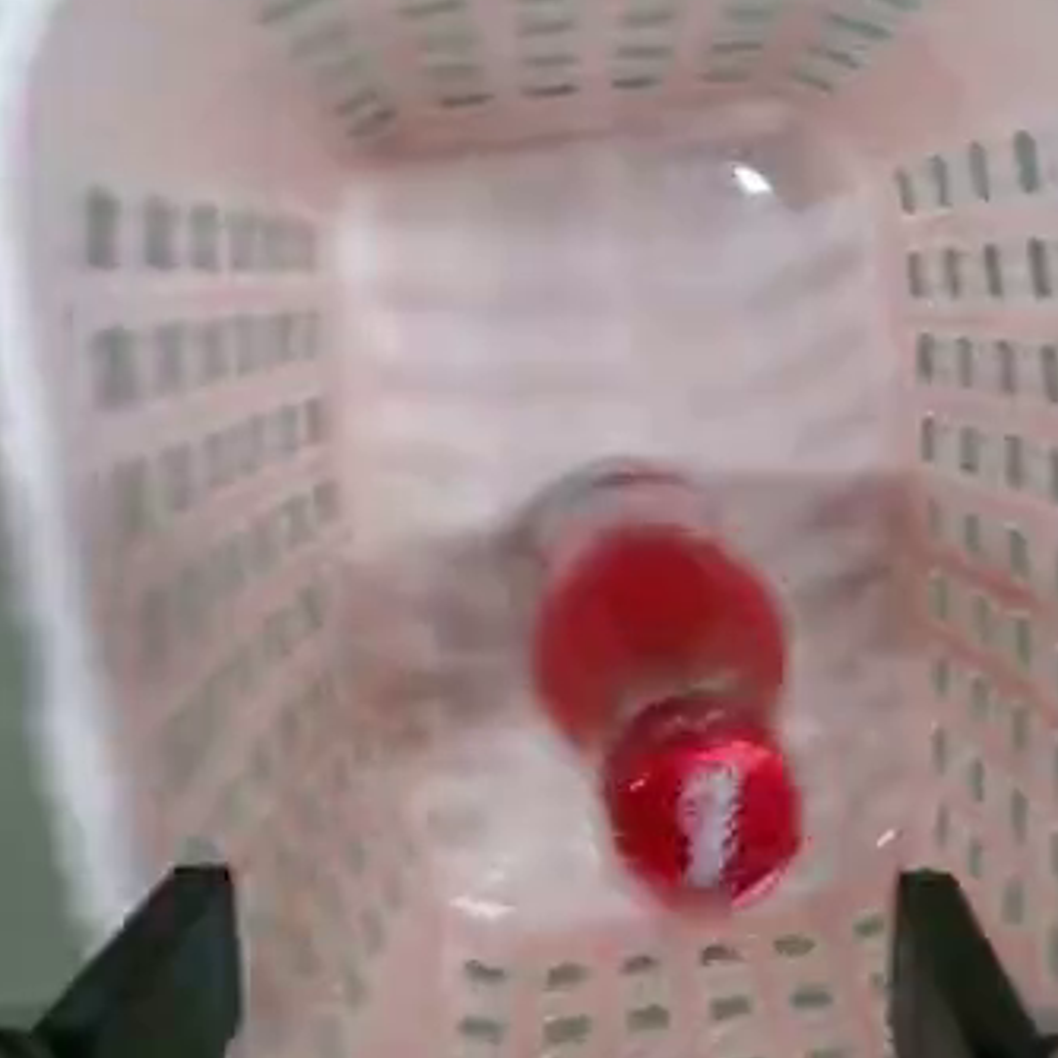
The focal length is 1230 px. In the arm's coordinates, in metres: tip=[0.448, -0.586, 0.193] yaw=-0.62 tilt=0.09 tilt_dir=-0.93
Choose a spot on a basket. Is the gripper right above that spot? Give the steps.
Basket: pixel (803, 118)
Spot straight below the gripper: (566, 754)
Gap right in the image ≈ 0.068 m
Gap up in the image ≈ 0.125 m
Image right, in the arm's axes = (cos(yaw), sin(yaw)) = (cos(-0.62), sin(-0.62)) = (0.814, -0.581)
Image up, in the arm's axes = (-sin(yaw), cos(yaw)) = (0.581, 0.814)
Move = gap right * image right + gap up * image up = 0.068 * (0.814, -0.581) + 0.125 * (0.581, 0.814) = (0.128, 0.062) m
Target = tip + move = (0.448, -0.586) + (0.128, 0.062) = (0.576, -0.524) m
Distance to move = sqrt(0.128^2 + 0.062^2) = 0.142 m
Lined up (within 0.02 m)? 0.142 >= 0.02, so no
